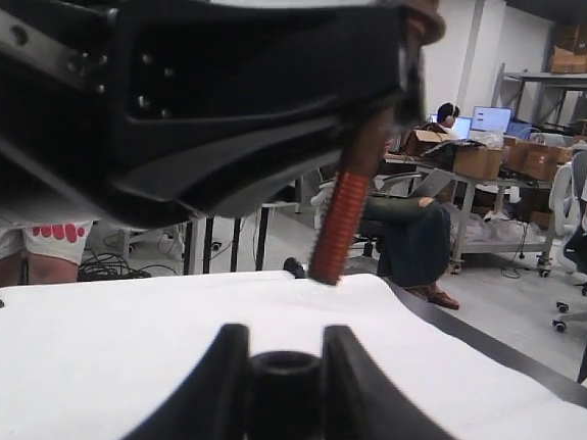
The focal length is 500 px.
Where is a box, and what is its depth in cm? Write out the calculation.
Pixel: (481, 162)
Edges: (475, 178), (480, 147)
Span in the image = sqrt((480 - 475)^2 + (178 - 147)^2) = 31 px
Physical span: about 21.4 cm
Distance = focal length * physical span / span in the image = 500 * 21.4 / 31 = 345.2 cm
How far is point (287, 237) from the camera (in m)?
4.038
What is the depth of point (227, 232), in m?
3.456
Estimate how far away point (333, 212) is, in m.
0.124
